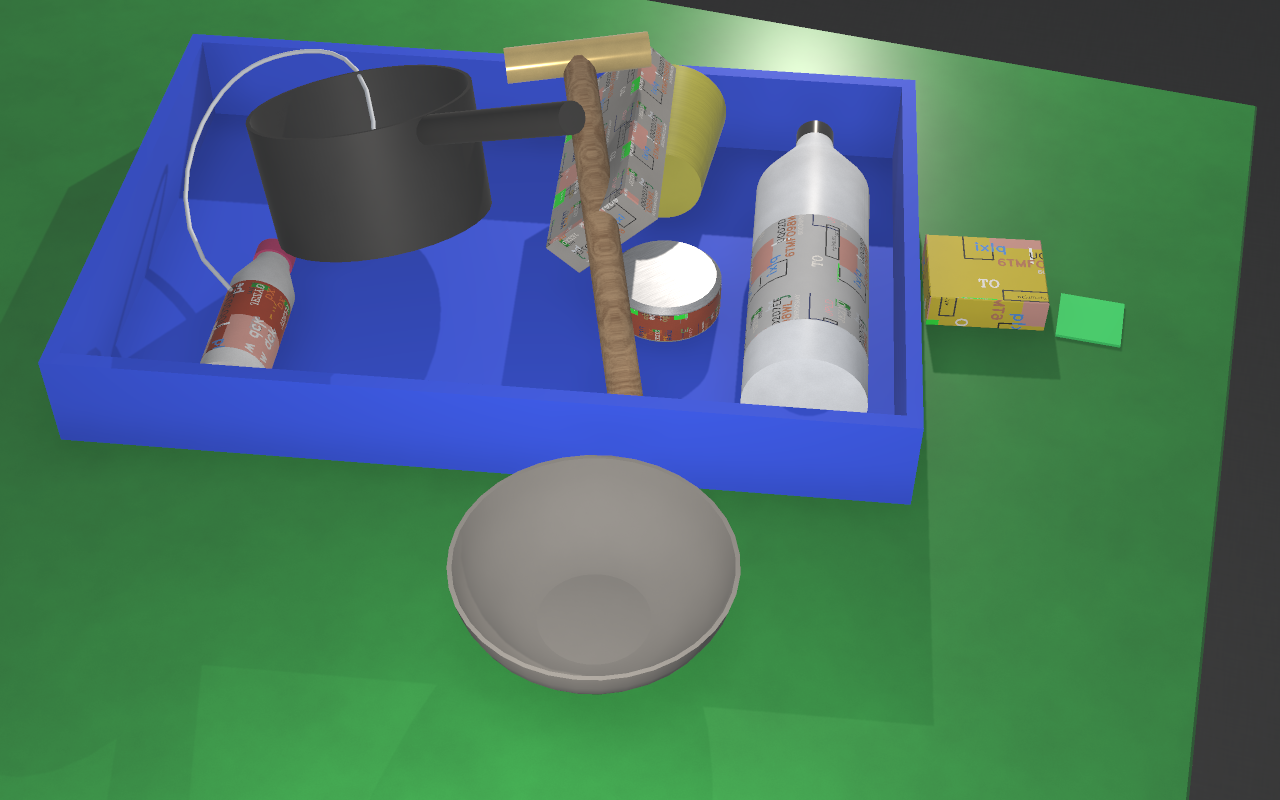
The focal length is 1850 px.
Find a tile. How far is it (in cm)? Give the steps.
Position in the image: (1090, 320)
Edge pixels: (1058, 314), (1122, 325)
Span in the image = sqrt((1122 - 1058)^2 + (325 - 314)^2) = 65 px
Physical span ≈ 4.9 cm
Distance from the camera = focal length * physical span / span in the image = 1850 * 4.9 / 65 = 139.5 cm
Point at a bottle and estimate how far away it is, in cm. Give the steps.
Position in the image: (809, 281)
Edge pixels: (751, 260), (868, 268)
Span in the image = sqrt((868 - 751)^2 + (268 - 260)^2) = 117 px
Physical span ≈ 8.5 cm
Distance from the camera = focal length * physical span / span in the image = 1850 * 8.5 / 117 = 134.4 cm
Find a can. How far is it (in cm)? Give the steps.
Position in the image: (671, 290)
Edge pixels: (629, 296), (721, 282)
Span in the image = sqrt((721 - 629)^2 + (296 - 282)^2) = 93 px
Physical span ≈ 7.0 cm
Distance from the camera = focal length * physical span / span in the image = 1850 * 7.0 / 93 = 139.2 cm
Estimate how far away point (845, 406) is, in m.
1.275
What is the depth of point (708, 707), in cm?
115.3
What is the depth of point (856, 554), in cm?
124.3
